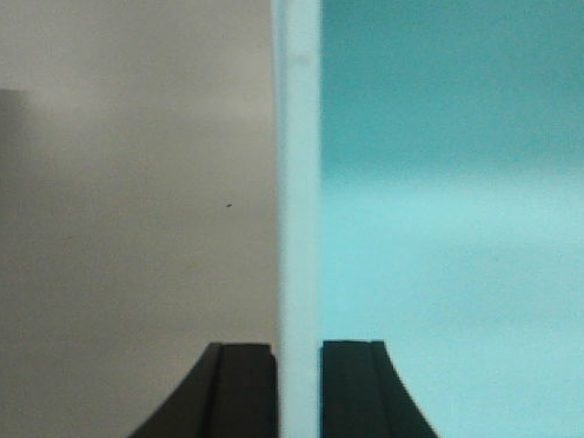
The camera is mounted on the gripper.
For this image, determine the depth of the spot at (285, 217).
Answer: 0.093 m
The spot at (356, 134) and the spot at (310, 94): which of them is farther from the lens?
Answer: The spot at (356, 134)
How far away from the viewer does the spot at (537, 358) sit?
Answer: 0.195 m
